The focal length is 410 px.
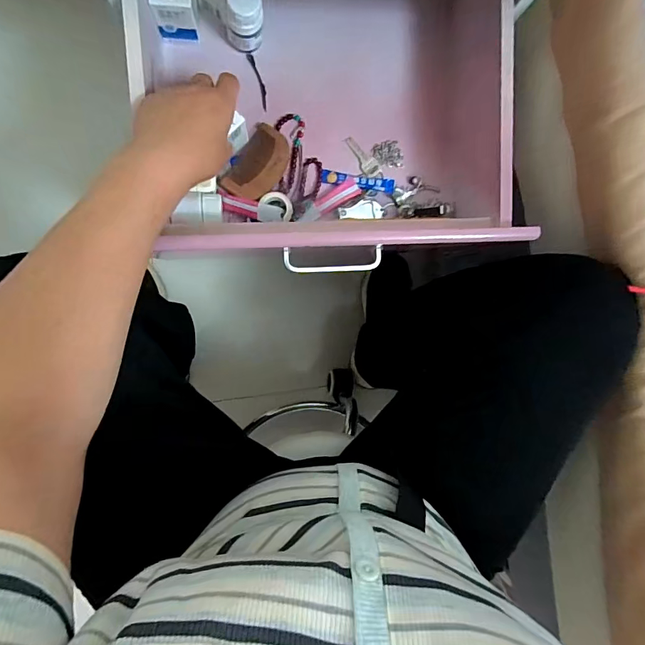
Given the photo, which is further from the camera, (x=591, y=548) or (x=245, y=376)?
(x=245, y=376)

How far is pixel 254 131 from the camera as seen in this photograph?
448 mm

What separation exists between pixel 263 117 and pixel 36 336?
336 millimetres

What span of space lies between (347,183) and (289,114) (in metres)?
0.097

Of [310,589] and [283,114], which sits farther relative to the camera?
[283,114]

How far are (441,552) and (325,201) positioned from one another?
356 mm

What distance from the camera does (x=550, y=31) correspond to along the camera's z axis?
0.393 meters

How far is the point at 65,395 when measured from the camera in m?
0.236

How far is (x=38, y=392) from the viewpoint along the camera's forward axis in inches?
8.77

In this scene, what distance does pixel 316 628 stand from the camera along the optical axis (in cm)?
18.0

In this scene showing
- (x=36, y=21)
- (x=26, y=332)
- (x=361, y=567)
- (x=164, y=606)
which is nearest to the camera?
(x=164, y=606)

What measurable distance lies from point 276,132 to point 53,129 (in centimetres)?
70.8

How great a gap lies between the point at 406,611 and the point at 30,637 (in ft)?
0.524

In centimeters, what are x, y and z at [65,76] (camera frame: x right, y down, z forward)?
(-53.0, -50.6, 84.6)

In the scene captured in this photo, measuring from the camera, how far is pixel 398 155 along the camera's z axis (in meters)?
0.478

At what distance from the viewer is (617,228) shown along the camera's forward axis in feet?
1.165

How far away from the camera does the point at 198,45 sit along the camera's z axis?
0.429m

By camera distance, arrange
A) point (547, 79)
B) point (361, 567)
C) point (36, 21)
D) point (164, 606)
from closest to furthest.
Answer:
point (164, 606) < point (361, 567) < point (547, 79) < point (36, 21)

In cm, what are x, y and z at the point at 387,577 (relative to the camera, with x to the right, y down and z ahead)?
(3.3, 12.9, 20.9)

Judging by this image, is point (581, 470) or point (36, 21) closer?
point (581, 470)

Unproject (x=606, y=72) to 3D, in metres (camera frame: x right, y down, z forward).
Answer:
(0.235, -0.207, 0.340)

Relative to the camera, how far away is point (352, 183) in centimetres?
46.5

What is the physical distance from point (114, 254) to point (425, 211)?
1.130 ft
